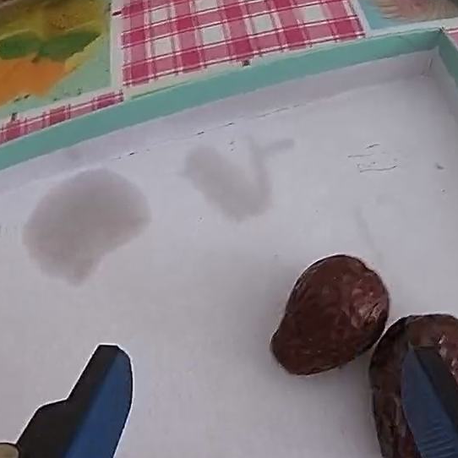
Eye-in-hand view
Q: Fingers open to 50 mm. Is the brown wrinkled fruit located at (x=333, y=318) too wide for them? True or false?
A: False
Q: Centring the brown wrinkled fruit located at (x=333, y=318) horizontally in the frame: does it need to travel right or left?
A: left
